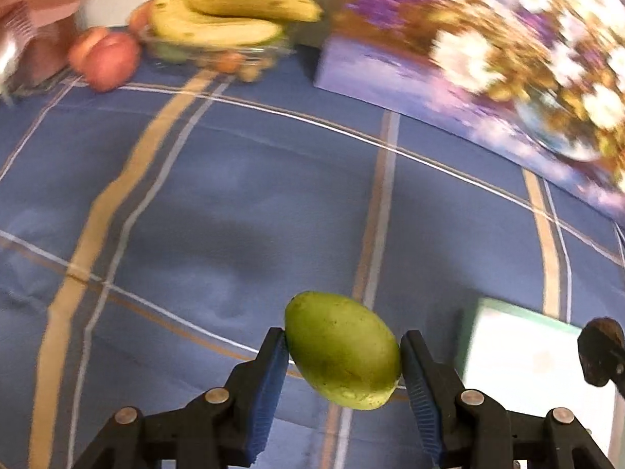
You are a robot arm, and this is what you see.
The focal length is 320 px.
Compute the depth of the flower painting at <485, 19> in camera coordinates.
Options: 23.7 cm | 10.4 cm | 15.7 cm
23.7 cm
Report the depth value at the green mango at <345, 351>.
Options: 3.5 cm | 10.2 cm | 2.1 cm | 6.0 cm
10.2 cm
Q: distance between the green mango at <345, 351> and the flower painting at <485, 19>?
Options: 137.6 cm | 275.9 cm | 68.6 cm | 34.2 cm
34.2 cm
